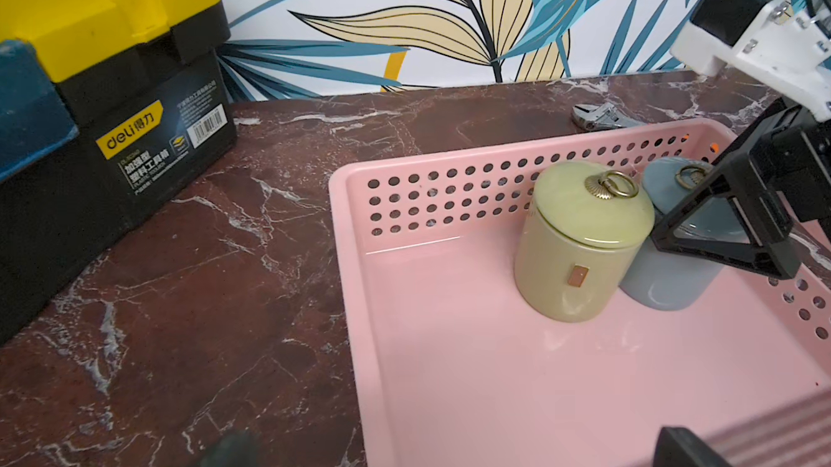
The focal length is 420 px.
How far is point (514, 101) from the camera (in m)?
0.53
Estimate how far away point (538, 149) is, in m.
0.33
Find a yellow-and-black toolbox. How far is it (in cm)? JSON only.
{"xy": [42, 22], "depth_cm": 23.5}
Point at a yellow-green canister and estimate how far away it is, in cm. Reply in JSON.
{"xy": [590, 221], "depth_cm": 26.1}
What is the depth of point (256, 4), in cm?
44.3
